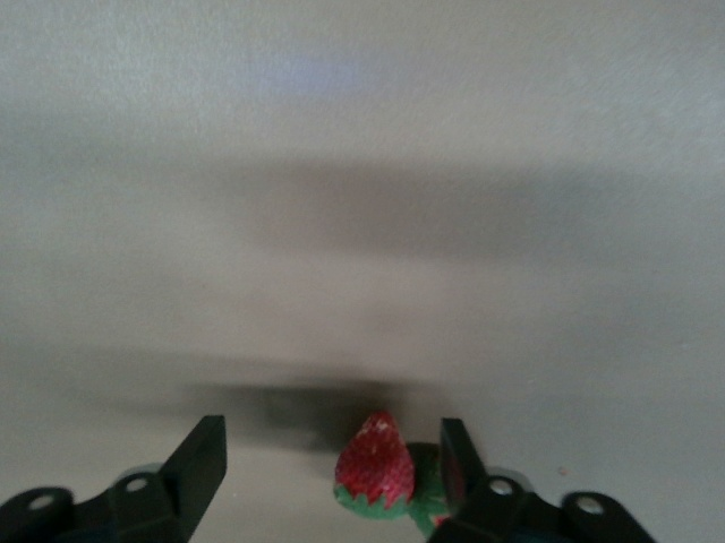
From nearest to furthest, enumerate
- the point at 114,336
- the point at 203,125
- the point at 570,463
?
the point at 203,125, the point at 114,336, the point at 570,463

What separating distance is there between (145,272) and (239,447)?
8.1 centimetres

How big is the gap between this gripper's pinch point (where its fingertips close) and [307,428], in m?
0.02

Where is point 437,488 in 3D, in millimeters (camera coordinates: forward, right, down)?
(168, 28, 83)

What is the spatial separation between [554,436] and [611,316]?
57 mm

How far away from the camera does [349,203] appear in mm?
149

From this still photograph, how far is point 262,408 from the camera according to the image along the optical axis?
0.572 ft

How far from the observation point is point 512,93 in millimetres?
139

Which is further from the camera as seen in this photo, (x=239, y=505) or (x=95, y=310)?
(x=239, y=505)

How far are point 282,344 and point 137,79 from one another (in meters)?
0.10

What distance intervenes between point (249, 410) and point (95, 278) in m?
0.07

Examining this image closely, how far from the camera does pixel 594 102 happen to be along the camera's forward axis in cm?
14.1

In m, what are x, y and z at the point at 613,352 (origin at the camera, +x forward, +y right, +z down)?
(0.171, 0.098, 0.031)

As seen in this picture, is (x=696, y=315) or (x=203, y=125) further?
(x=696, y=315)

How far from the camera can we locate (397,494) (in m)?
0.16

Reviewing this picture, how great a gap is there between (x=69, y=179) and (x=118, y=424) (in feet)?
0.32

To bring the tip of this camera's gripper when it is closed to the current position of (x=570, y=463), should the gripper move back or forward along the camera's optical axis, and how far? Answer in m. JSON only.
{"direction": "forward", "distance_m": 0.024}

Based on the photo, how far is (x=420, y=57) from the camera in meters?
0.14

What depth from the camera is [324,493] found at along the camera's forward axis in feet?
0.62

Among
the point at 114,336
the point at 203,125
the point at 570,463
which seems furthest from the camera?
the point at 570,463

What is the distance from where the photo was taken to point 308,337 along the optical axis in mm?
165

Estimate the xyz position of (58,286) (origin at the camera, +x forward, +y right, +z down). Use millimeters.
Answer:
(155, -110, 5)

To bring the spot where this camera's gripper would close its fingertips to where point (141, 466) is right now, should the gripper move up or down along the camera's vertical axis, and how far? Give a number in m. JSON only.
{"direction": "down", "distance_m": 0.021}

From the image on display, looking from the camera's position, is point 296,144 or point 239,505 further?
point 239,505

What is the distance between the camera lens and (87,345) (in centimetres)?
16.3

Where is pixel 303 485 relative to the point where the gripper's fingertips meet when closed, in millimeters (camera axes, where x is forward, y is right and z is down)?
(23, -16, 32)

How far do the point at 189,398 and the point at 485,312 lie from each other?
12.0cm
